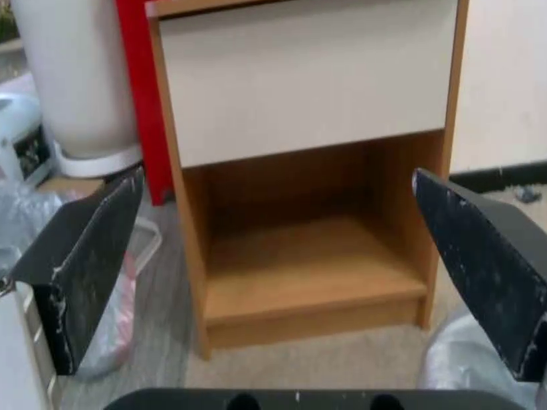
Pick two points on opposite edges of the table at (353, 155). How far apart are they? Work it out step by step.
Physical span ≈ 39.2 cm
Opposite edges: (174, 182), (453, 140)
Apparent span = √((453 - 174)² + (182 - 140)²) = 282 px
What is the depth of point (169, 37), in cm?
39.2
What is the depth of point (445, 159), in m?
0.456
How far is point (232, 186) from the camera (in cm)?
79.2
